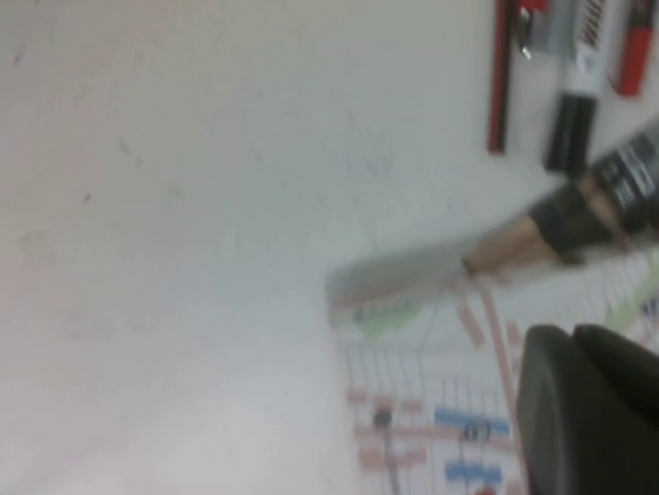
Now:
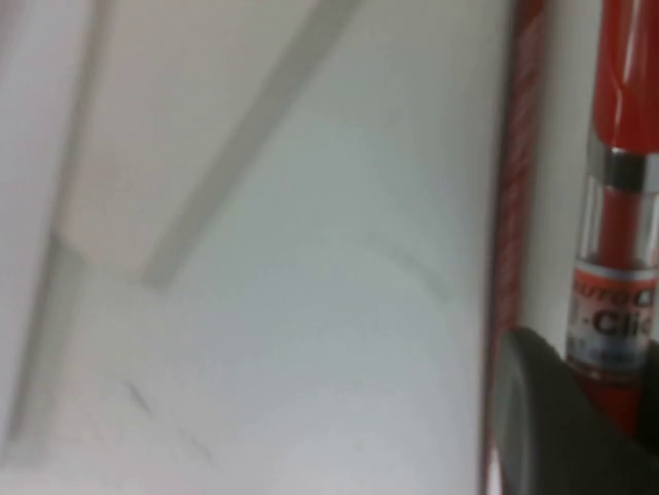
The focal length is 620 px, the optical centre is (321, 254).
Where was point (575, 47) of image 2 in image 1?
out of view
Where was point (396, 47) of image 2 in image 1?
out of view
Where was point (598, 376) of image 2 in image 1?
on the gripper
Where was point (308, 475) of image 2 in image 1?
[384, 0]
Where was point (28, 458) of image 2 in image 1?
out of view
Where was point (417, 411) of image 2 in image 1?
out of view
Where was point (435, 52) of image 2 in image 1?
out of view
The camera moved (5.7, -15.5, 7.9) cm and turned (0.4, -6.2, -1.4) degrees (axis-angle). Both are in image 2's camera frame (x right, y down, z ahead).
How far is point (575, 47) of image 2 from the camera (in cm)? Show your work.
Same point in image 1: out of view, so can't triangulate
Estimated depth ≈ 13.5 cm
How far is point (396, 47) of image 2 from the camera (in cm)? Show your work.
Same point in image 1: out of view, so can't triangulate
Estimated depth ≈ 13.6 cm
